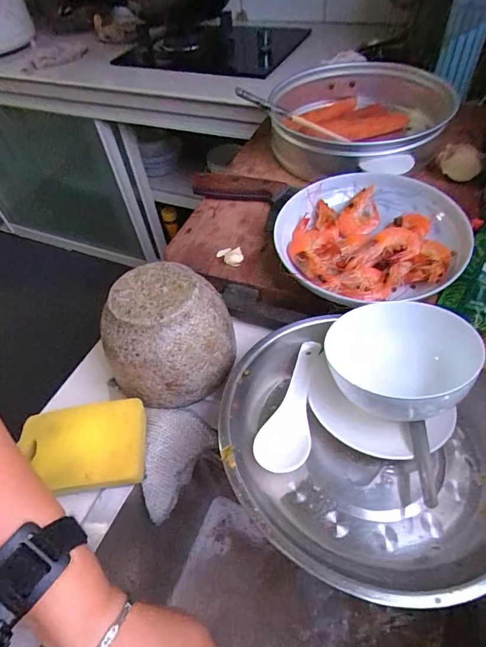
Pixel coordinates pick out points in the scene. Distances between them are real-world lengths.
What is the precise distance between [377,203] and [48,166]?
1534 mm

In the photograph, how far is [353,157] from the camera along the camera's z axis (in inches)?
19.02

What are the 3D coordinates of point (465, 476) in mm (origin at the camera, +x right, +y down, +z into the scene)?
(172, 118, 305)

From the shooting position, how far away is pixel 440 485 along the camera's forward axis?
0.301 m

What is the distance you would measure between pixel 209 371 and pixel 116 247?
1.423 meters

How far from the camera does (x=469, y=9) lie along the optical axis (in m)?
0.522

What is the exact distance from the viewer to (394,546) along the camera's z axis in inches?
10.63

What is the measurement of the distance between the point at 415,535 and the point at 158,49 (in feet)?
4.328

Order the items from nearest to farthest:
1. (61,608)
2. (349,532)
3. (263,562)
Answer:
(61,608) < (349,532) < (263,562)

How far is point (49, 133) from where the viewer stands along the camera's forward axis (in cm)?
145.6

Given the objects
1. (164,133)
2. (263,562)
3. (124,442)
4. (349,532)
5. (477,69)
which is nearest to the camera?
(349,532)

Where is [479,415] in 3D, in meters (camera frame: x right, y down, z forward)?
(0.196, 0.077, 0.326)

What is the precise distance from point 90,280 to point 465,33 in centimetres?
158.1

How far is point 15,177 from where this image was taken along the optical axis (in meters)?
1.696

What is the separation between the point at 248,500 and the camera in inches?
10.24

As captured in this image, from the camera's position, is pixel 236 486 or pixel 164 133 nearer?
pixel 236 486

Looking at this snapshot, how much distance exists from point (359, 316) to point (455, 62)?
0.482 metres

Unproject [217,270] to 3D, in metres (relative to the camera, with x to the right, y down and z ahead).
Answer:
(-0.030, -0.062, 0.460)

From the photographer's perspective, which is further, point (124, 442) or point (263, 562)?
point (263, 562)

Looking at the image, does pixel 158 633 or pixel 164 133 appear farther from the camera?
pixel 164 133

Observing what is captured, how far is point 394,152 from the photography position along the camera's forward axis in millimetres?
484

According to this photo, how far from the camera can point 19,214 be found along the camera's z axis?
5.855 feet

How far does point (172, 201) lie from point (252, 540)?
3.661 ft
